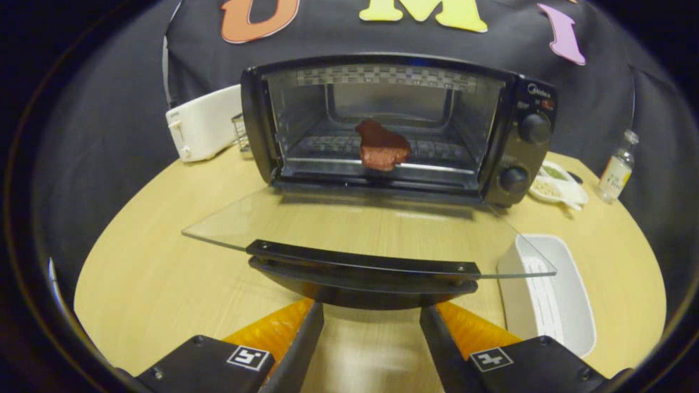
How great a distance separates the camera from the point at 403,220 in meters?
0.260

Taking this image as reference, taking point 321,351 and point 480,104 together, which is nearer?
point 321,351

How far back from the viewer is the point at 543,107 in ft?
0.484

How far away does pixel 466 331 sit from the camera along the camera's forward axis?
83 millimetres

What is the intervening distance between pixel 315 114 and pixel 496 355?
1.369 ft

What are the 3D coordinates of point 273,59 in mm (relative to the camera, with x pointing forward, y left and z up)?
(516, 237, 459)

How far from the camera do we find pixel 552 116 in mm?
149

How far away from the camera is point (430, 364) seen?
111 mm

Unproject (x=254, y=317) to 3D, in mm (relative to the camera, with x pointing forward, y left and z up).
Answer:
(157, 86, -116)

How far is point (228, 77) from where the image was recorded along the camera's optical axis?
21.40 inches

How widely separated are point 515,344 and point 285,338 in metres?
0.109

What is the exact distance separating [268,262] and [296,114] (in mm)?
261

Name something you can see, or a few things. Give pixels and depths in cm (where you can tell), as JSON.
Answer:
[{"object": "little bottle", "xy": [617, 168]}, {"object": "white appliance", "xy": [203, 123], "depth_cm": 39.3}, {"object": "empty white tray", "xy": [553, 292], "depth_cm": 13.0}, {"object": "toaster oven", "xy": [398, 129]}, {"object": "small dish", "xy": [557, 182], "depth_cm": 28.5}]

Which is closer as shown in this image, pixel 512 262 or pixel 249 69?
pixel 512 262

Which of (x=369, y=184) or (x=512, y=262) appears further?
(x=369, y=184)

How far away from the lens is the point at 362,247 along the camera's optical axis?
0.225 m

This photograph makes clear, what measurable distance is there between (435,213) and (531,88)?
209mm

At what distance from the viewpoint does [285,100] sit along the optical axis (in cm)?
26.5
